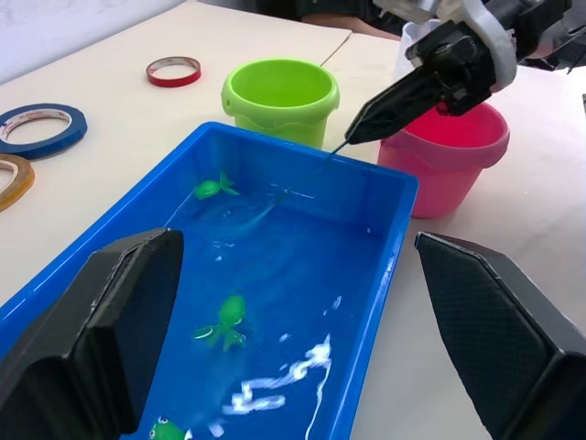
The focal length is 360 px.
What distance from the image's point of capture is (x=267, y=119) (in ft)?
1.049

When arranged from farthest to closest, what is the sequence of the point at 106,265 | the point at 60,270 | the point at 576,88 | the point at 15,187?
the point at 576,88 → the point at 15,187 → the point at 60,270 → the point at 106,265

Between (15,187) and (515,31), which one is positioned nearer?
(515,31)

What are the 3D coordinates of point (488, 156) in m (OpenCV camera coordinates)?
(0.151, -0.050, 0.275)

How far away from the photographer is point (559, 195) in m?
0.390

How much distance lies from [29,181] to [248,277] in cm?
27.2

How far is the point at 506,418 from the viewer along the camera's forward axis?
0.209 ft

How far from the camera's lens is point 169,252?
8.6 centimetres

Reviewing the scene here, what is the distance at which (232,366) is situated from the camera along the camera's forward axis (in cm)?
23.1

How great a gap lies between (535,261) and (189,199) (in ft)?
1.052

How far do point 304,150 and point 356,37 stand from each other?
22.53 inches

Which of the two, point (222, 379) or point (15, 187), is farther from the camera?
point (15, 187)

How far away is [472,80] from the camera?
22.3cm

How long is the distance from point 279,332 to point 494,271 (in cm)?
19.7

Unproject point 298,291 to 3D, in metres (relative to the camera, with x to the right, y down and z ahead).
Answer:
(0.005, 0.053, 0.272)

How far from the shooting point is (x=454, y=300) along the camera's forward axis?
8.0 centimetres

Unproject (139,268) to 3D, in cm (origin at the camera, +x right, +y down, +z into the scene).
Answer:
(-2.9, 0.9, 6.8)

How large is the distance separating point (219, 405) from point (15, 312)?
126 mm

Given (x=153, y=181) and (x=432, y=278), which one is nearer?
(x=432, y=278)

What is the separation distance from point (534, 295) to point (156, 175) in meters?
0.264

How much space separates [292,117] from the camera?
12.86 inches

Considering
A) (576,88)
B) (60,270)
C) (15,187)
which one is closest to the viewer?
(60,270)

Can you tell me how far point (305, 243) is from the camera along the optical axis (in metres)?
0.304
